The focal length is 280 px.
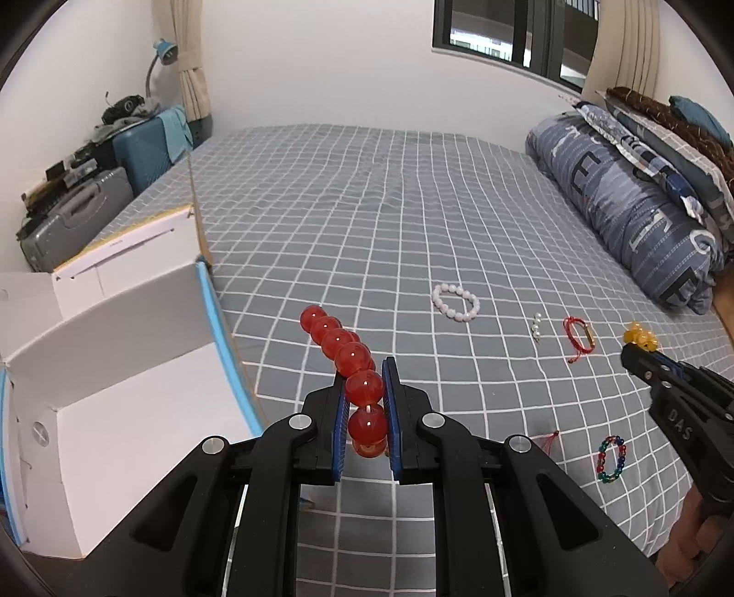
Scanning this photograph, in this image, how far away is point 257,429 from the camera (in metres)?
0.15

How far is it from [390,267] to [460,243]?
0.573 feet

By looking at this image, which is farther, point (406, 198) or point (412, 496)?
point (406, 198)

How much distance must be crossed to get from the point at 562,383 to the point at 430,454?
338 mm

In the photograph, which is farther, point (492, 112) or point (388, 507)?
point (492, 112)

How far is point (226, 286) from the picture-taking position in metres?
0.39

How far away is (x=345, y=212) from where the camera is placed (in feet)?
1.93

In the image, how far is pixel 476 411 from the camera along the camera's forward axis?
0.890 ft

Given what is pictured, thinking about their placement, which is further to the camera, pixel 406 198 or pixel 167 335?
pixel 406 198

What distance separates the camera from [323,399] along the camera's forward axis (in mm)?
89

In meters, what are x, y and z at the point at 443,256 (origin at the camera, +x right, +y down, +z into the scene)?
(0.140, -0.080, 0.486)

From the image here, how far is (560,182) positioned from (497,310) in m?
0.78

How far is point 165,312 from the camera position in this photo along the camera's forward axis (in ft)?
0.81

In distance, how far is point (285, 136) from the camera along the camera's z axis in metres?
0.92

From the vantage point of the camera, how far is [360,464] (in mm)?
233

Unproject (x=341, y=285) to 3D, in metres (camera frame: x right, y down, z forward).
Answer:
(-0.035, -0.023, 0.411)

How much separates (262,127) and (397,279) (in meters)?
1.03
